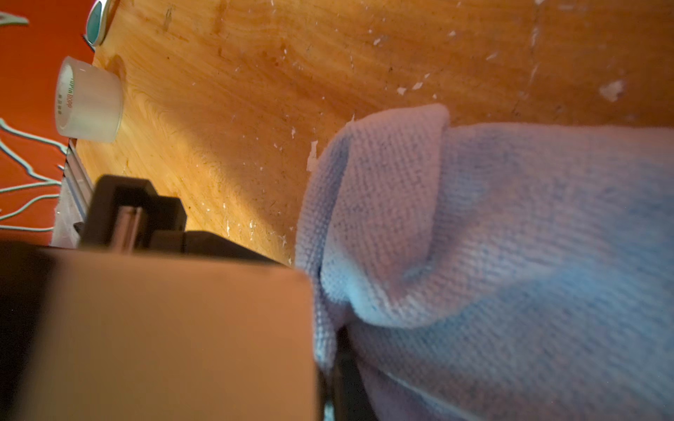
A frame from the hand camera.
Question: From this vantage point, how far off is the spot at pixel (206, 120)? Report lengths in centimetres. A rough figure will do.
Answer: 22 centimetres

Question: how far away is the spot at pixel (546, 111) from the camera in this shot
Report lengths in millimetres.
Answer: 98 millimetres

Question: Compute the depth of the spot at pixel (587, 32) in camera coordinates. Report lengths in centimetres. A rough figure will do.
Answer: 9 centimetres

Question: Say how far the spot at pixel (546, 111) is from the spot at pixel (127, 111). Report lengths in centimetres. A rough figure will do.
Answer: 42 centimetres

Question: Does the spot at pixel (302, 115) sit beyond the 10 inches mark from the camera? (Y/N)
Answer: N

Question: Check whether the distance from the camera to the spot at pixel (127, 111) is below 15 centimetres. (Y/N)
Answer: N

